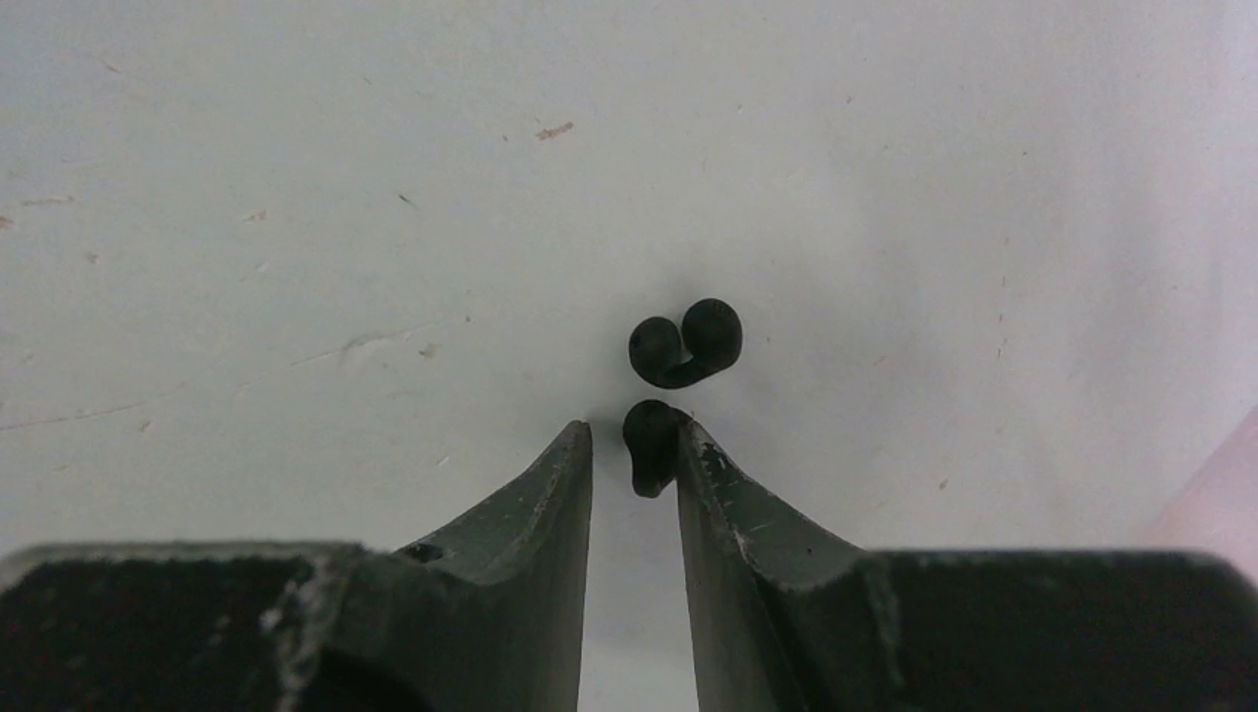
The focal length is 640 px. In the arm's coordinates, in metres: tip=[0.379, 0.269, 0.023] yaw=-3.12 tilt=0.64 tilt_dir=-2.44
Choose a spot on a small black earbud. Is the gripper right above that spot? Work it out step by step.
Small black earbud: at (709, 334)
Spot straight below the gripper: (628, 428)
Gap right in the picture ≈ 0.021 m
Gap up in the picture ≈ 0.020 m
Picture right, in the arm's axes = (cos(yaw), sin(yaw)) = (cos(-3.12), sin(-3.12)) = (-1.000, -0.022)
Picture up, in the arm's axes = (-sin(yaw), cos(yaw)) = (0.022, -1.000)
Move = gap right · picture right + gap up · picture up = 0.021 · (-1.000, -0.022) + 0.020 · (0.022, -1.000) = (-0.021, -0.020) m
Goal = tip + move = (0.379, 0.269) + (-0.021, -0.020) = (0.358, 0.249) m
Distance to move = √((-0.021)² + (-0.020)²) = 0.029 m
Lined up (within 0.02 m)? 0.029 ≥ 0.02, so no
